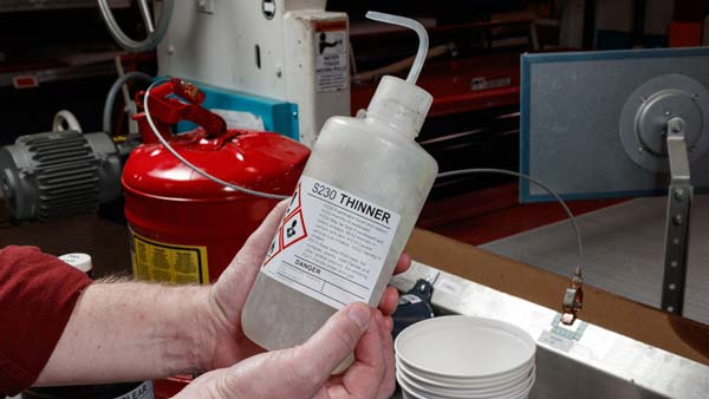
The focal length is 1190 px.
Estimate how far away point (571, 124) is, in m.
1.822
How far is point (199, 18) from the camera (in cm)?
230.0
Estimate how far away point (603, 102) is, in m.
1.817
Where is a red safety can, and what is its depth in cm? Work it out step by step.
Pixel: (200, 204)
Edges: (131, 249), (287, 138)
Size in pixels = √((287 − 131)² + (249 − 138)²) = 191 px
Actual size ≈ 29.0 cm
Distance from the camera = focal length × actual size / size in pixels = 1190 × 29.0 / 191 = 180.7 cm
